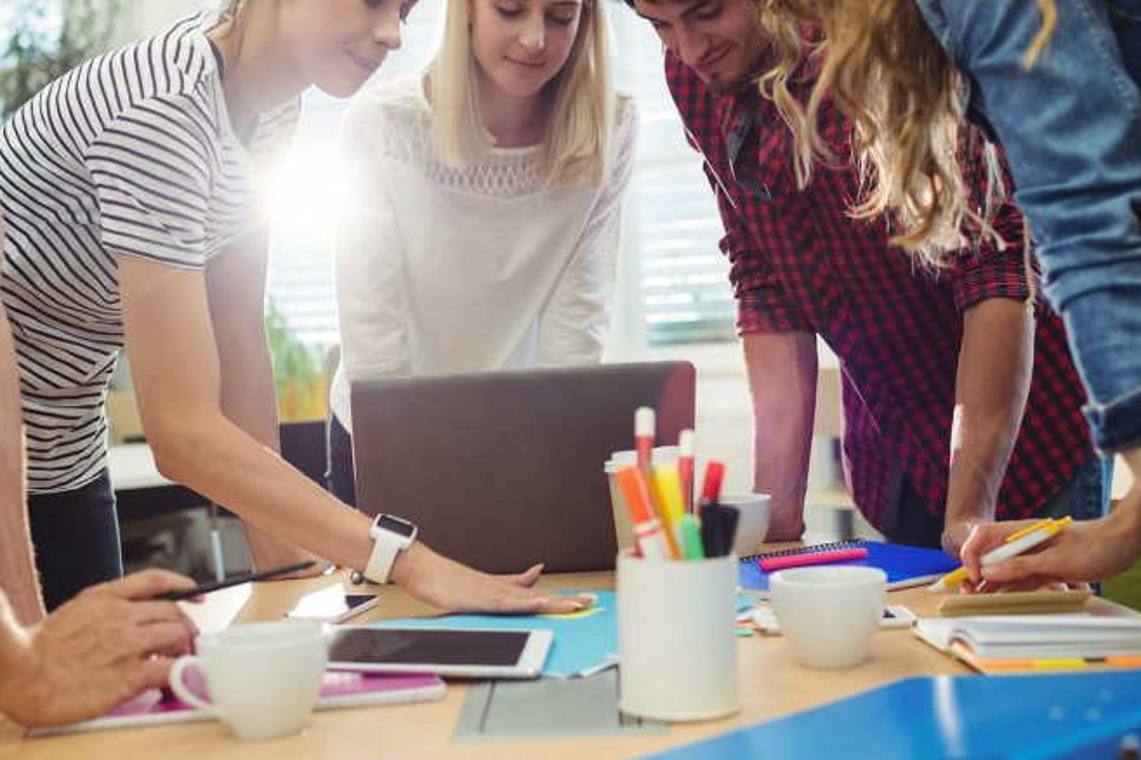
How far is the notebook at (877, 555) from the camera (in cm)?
147.8
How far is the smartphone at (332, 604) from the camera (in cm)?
142.3
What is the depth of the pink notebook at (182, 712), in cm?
101.9
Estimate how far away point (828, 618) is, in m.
1.046
